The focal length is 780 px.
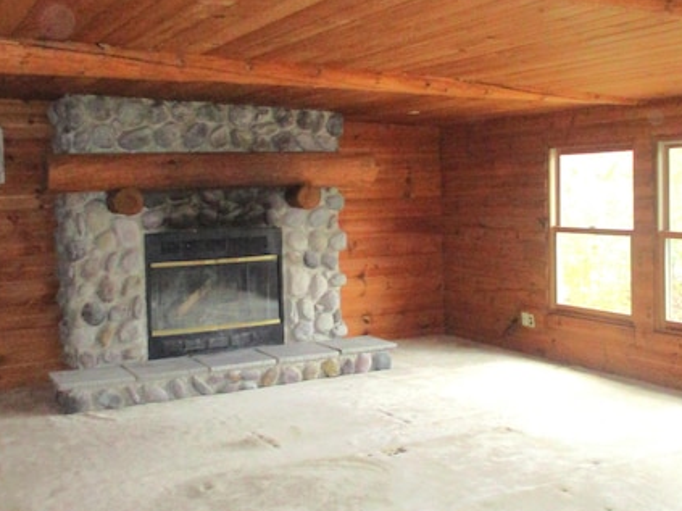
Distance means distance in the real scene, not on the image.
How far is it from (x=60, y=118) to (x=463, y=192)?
3.69 m

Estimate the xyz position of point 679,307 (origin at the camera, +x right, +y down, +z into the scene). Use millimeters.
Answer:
(2392, 362, 5531)

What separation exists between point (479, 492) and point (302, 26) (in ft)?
7.50

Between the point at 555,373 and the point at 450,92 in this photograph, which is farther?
the point at 555,373

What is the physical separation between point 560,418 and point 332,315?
89.2 inches

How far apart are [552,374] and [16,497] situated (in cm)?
390

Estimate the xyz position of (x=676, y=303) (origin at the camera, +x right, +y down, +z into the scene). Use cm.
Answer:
(238, 34, 555)

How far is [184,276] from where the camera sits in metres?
5.95

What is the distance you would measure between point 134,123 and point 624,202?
12.1 feet

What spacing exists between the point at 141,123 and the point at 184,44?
199 cm

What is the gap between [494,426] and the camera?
186 inches

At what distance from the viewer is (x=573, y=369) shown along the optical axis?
20.3 feet

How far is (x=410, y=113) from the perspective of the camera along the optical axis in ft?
21.0

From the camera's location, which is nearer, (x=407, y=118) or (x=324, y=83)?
(x=324, y=83)

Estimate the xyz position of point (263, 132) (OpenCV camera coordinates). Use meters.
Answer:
(-0.61, -0.97, 6.14)

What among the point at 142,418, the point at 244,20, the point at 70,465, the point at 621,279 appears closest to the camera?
the point at 244,20

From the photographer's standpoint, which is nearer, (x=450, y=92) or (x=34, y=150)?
(x=450, y=92)

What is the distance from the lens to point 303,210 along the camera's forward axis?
252 inches

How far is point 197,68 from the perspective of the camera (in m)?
4.09

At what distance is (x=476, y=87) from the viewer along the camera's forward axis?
4.91 metres

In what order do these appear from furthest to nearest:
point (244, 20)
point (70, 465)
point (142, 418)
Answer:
point (142, 418)
point (70, 465)
point (244, 20)

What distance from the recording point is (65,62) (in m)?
3.74

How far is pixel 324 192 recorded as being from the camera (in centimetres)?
649
